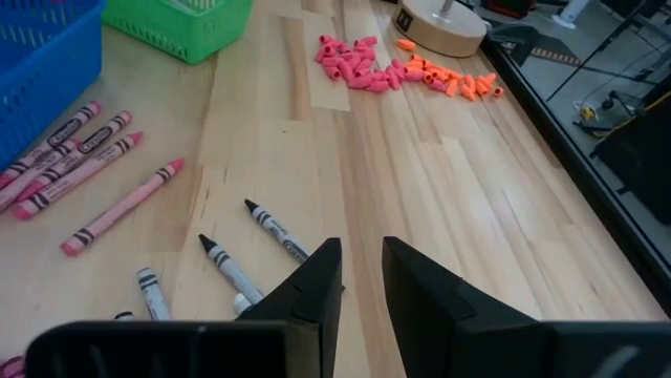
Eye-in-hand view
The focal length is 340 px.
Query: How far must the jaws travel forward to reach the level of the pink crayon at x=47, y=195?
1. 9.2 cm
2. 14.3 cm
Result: 1. 9.2 cm
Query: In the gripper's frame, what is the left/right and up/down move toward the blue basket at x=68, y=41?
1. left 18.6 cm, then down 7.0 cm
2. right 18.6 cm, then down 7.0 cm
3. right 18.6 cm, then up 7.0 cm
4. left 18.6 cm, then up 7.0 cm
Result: 4. left 18.6 cm, then up 7.0 cm
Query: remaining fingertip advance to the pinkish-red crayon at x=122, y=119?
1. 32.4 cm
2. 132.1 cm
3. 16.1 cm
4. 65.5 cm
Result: 3. 16.1 cm
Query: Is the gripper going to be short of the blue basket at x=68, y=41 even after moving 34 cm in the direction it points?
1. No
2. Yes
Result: 1. No
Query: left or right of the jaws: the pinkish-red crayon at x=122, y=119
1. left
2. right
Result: 1. left
